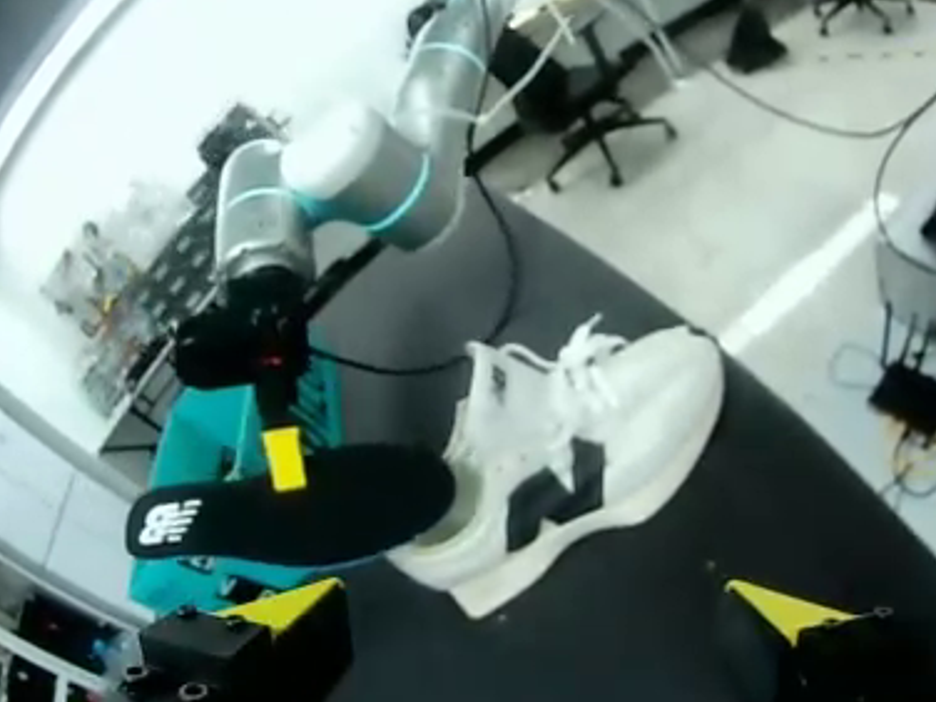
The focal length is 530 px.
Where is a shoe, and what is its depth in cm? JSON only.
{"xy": [576, 444], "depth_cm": 35.3}
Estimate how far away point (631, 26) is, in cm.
262.4
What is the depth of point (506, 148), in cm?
321.8
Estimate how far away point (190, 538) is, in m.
0.29
